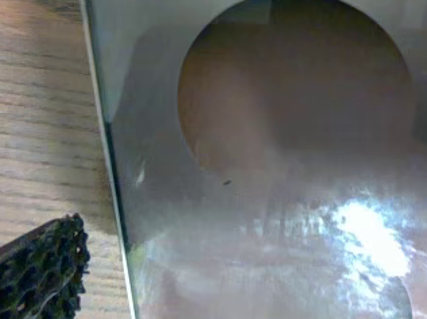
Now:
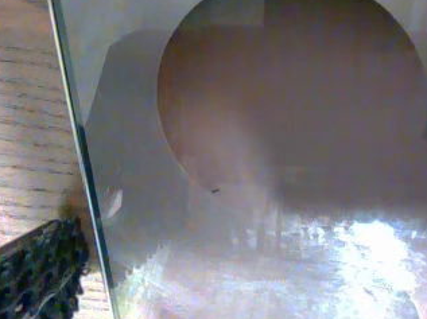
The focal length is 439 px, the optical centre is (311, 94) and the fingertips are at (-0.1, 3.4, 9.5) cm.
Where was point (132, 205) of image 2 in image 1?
[151, 197]
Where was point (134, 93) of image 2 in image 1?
[156, 95]
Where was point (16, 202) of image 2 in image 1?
[45, 195]
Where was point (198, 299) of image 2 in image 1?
[209, 284]
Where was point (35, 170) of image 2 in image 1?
[63, 165]
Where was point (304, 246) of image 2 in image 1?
[305, 234]
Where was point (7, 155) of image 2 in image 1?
[38, 152]
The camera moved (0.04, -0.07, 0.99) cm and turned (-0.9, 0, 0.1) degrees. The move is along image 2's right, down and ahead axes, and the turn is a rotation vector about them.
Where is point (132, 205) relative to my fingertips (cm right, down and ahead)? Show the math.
In image 1: (151, 197)
Lens distortion: small
With the camera's turn undone = (151, 197) rotated by (0.9, 0, -0.1) degrees = (152, 190)
Shift in x = 152 - 132 = 20 px
Pixels from centre = 152 - 311 = -159 px
Depth = (focal length * move right - pixels from centre * move ahead) / shift = (439 * 0.04 - (-159) * 0.99) / 20 = (17.56 - (-157.41)) / 20 = 174.97 / 20 = 8.7 cm
Right of the camera = (x - centre x) * depth / focal length = (132 - 311) * 8.7 / 439 = -3.5 cm
Down from the camera = (y - centre y) * depth / focal length = (205 - 94) * 8.7 / 439 = 2.2 cm
Offset = (right, down, depth) - fingertips = (-3.5, 2.2, 8.7) - (-0.1, 3.4, 9.5) = (-3.4, -1.2, -0.8) cm
Between the fingers? maybe
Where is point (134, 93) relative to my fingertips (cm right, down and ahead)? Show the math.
In image 1: (156, 95)
Lens distortion: small
With the camera's turn undone = (156, 95) rotated by (0.9, 0, -0.1) degrees = (156, 88)
Shift in x = 156 - 134 = 22 px
Pixels from centre = 156 - 311 = -155 px
Depth = (focal length * move right - pixels from centre * move ahead) / shift = (439 * 0.04 - (-155) * 0.99) / 22 = (17.56 - (-153.45)) / 22 = 171.01 / 22 = 7.8 cm
Right of the camera = (x - centre x) * depth / focal length = (134 - 311) * 7.8 / 439 = -3.1 cm
Down from the camera = (y - centre y) * depth / focal length = (93 - 94) * 7.8 / 439 = 0.0 cm
Offset = (right, down, depth) - fingertips = (-3.1, 0.0, 7.8) - (-0.1, 3.4, 9.5) = (-3.0, -3.4, -1.7) cm
Between the fingers? no
